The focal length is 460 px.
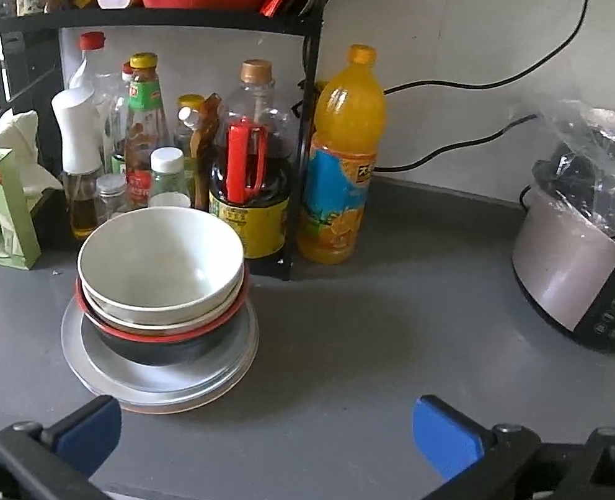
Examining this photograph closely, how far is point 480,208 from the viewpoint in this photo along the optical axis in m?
0.761

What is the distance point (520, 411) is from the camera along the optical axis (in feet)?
1.587

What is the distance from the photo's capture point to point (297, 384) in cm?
48.0

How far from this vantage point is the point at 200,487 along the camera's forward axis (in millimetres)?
373

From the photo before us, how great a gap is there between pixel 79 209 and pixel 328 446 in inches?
17.33

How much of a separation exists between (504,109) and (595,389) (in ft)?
1.433

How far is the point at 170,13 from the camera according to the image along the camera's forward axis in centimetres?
42.8

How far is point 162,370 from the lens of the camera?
1.358 feet

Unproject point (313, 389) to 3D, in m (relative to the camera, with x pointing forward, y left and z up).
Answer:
(0.477, -0.007, -0.148)

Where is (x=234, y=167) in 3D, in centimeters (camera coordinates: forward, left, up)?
(51.3, 8.1, 9.3)

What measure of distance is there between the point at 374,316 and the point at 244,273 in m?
0.206

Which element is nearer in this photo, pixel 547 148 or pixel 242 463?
pixel 242 463

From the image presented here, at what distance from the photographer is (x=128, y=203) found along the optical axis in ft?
1.879

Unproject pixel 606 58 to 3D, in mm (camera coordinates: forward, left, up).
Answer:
(587, -486, 317)

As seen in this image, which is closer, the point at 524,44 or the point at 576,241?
the point at 576,241

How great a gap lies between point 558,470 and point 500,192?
2.476ft

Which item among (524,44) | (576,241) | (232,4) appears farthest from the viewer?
(524,44)

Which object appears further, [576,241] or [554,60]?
[554,60]

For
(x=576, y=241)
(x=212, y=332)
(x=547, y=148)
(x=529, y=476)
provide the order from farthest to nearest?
(x=547, y=148)
(x=576, y=241)
(x=212, y=332)
(x=529, y=476)

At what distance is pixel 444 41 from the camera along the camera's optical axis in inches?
23.93

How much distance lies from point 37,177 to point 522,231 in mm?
734

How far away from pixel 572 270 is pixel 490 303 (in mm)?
134

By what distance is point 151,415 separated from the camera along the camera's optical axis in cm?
42.4
